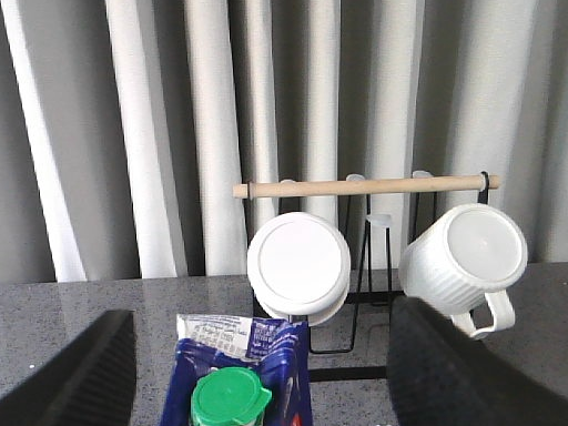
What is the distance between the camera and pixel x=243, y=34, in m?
about 0.564 m

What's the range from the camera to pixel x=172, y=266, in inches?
about 27.0 in

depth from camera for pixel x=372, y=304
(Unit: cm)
about 61.9 cm

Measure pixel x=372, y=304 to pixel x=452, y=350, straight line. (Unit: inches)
about 21.2 in

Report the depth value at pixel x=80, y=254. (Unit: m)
about 0.664 m

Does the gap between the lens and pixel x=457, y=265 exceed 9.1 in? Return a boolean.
true

